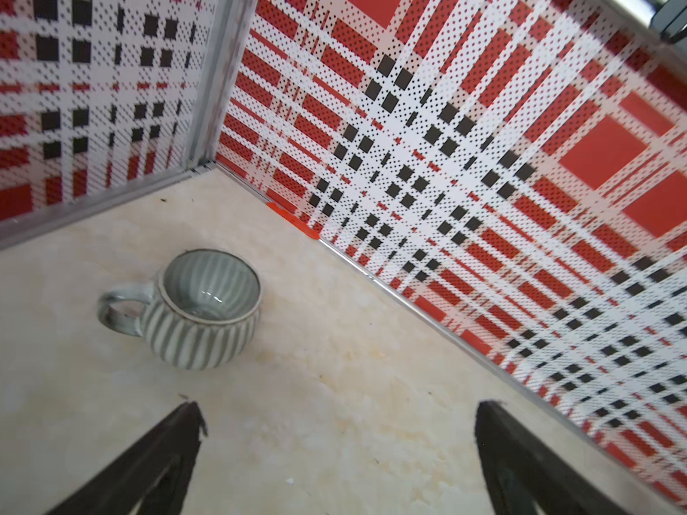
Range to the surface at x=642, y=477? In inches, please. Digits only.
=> 23.7
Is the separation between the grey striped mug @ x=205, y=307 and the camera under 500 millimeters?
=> yes
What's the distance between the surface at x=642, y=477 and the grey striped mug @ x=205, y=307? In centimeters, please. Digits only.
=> 89.0
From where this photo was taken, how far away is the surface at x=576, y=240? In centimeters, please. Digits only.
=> 45.8
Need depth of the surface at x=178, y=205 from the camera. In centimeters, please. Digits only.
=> 40.0
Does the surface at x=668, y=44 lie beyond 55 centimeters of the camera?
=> no
